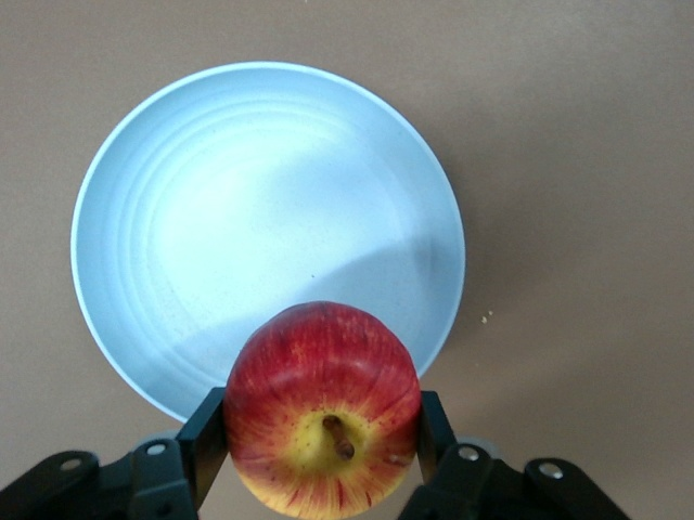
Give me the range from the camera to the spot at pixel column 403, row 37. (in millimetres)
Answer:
Close to 220 millimetres.
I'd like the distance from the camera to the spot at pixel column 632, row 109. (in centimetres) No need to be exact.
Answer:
Somewhere near 24 centimetres.
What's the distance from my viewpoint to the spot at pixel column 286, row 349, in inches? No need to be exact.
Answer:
About 5 inches from the camera.
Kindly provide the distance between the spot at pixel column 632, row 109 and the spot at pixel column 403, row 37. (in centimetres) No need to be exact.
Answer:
14 centimetres or so.
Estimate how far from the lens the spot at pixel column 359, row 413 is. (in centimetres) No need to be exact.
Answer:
I'd say 13 centimetres.
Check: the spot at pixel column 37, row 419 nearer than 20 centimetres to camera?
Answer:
No
